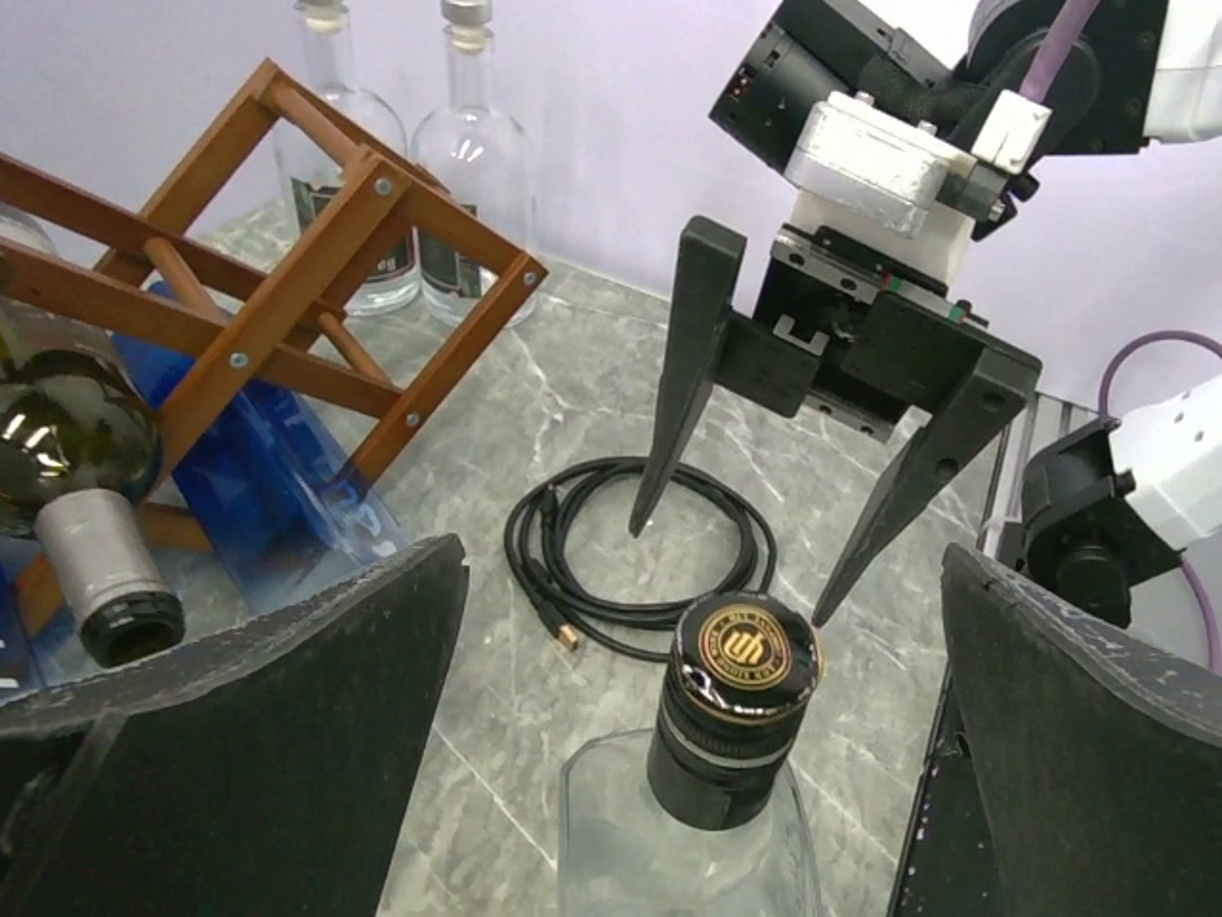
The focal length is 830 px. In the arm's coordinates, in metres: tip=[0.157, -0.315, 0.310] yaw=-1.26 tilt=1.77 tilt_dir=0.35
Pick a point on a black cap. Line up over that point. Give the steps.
Black cap: at (745, 650)
Where the gripper would land: (690, 614)
Offset right in the picture ≈ 0.011 m
Offset up in the picture ≈ -0.008 m
Picture right, in the arm's axes = (cos(yaw), sin(yaw)) = (cos(-1.26), sin(-1.26)) = (0.306, -0.952)
Picture up, in the arm's axes = (-sin(yaw), cos(yaw)) = (0.952, 0.306)
Move = offset right · picture right + offset up · picture up = 0.011 · (0.306, -0.952) + (-0.008) · (0.952, 0.306) = (-0.004, -0.013) m
Goal = tip + move = (0.157, -0.315) + (-0.004, -0.013) = (0.153, -0.328) m
Distance to move = √((-0.004)² + (-0.013)²) = 0.014 m
Lined up to begin with (within 0.02 m)? 0.014 < 0.02, so yes
